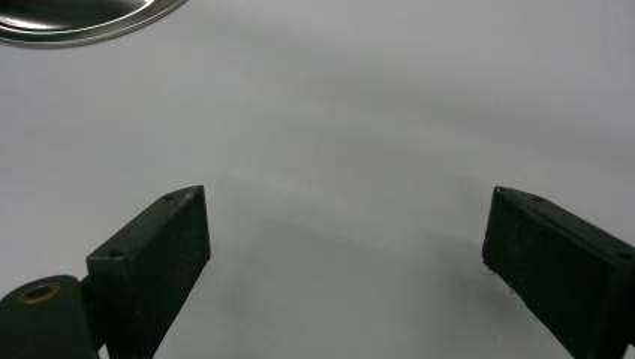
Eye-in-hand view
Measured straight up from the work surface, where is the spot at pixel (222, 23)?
It's 0 millimetres up.
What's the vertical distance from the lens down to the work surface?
It's 110 millimetres up.
